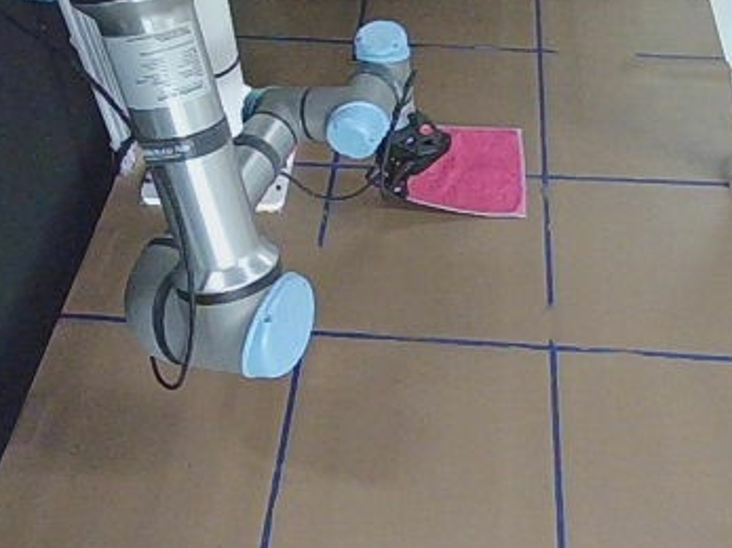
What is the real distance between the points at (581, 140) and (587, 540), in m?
0.827
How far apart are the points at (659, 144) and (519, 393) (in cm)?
65.9
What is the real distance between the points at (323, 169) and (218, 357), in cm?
72.3
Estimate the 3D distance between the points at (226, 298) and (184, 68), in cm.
22.2
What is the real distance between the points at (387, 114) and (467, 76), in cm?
63.3
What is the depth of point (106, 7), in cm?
63.1
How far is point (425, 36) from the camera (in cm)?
172.2
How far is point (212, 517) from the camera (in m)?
1.067
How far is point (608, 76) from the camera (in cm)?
163.8
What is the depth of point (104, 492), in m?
1.091
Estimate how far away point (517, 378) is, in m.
1.200
